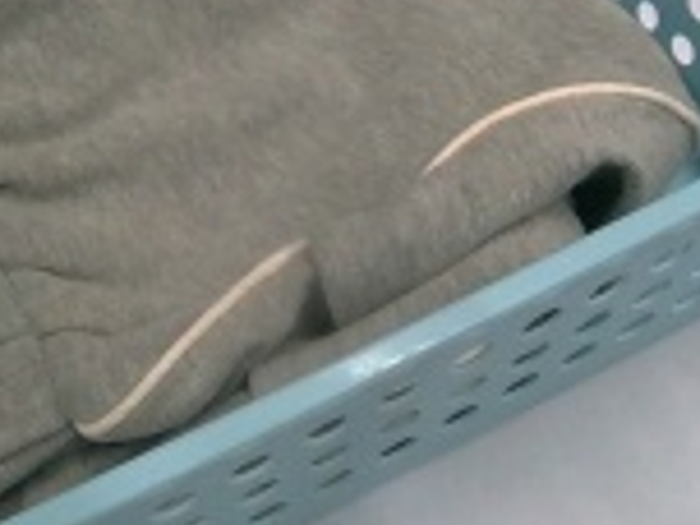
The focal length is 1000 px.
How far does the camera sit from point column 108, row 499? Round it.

15 cm

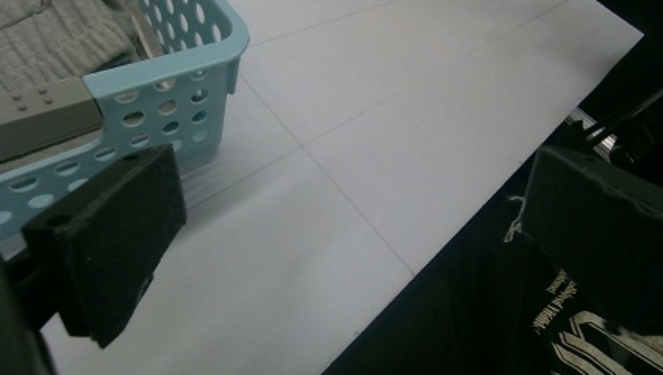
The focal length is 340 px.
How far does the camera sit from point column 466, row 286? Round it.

22 cm

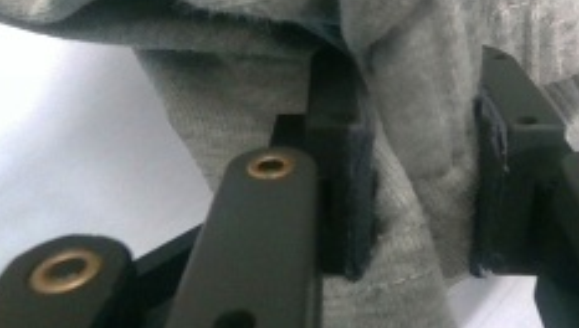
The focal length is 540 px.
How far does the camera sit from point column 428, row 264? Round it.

9 cm

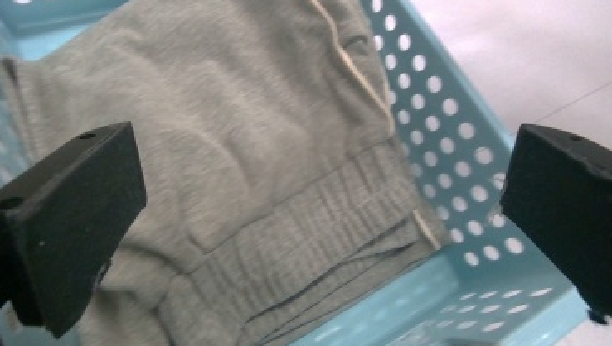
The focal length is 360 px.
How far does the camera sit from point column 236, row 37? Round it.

22 cm

